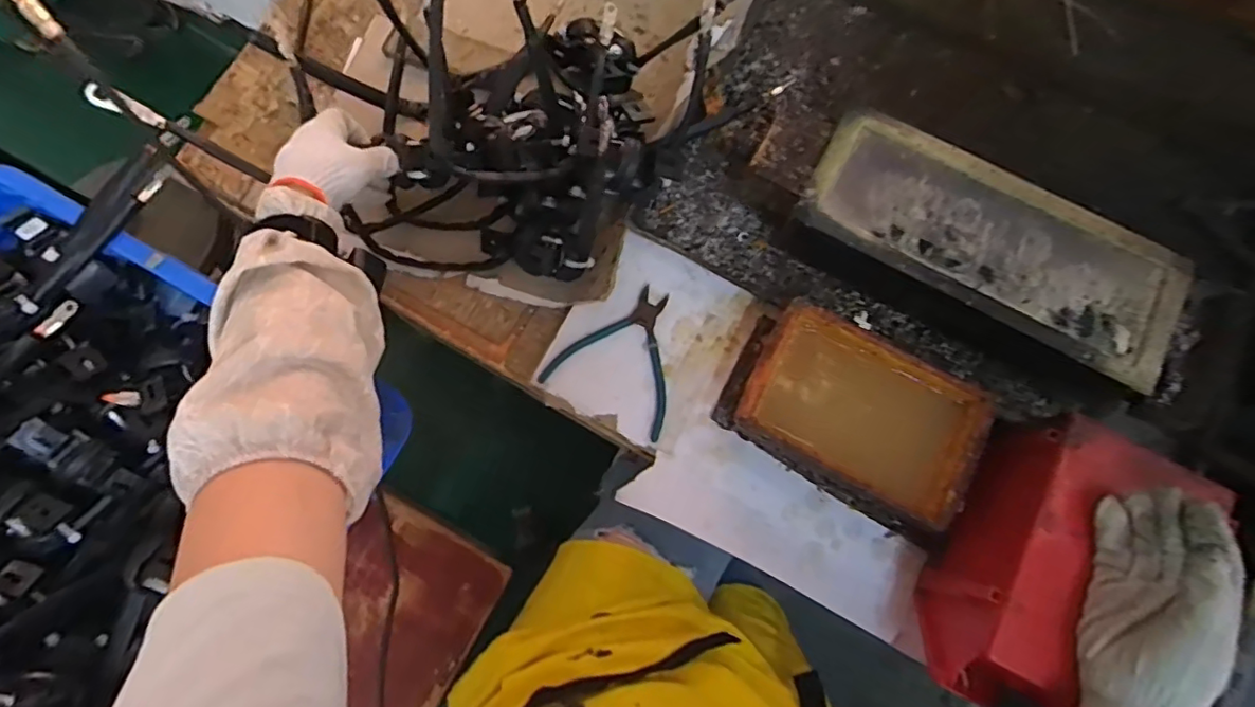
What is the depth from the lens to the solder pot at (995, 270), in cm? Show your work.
Opposite edges: (819, 158), (1174, 334)
Actual size across the view: about 38.4 cm
Apparent size = sqrt((1174 - 819)^2 + (334 - 158)^2) = 396 px
Focal length: about 610 px
Distance from the camera = focal length * actual size / apparent size = 610 * 38.4 / 396 = 59.2 cm
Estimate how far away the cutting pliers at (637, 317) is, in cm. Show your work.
Opposite edges: (648, 285), (648, 441)
Actual size across the view: about 15.4 cm
Apparent size = 441 - 285 = 156 px
Distance from the camera = focal length * actual size / apparent size = 610 * 15.4 / 156 = 60.2 cm
